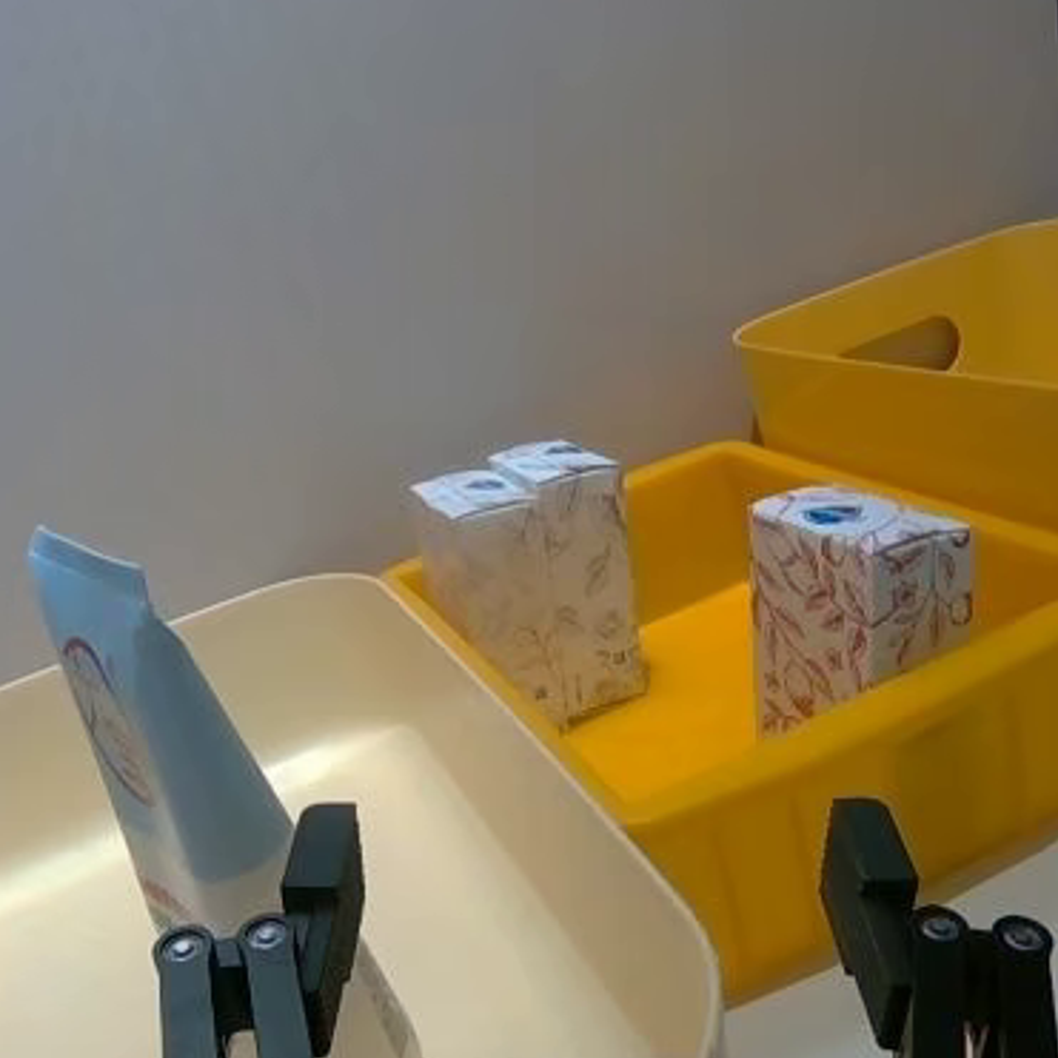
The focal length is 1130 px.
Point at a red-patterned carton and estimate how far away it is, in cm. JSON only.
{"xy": [859, 580], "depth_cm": 29.7}
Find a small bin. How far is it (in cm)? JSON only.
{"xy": [993, 737], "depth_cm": 31.0}
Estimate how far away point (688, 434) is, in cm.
52.8
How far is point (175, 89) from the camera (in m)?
0.408
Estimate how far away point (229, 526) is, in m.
0.461
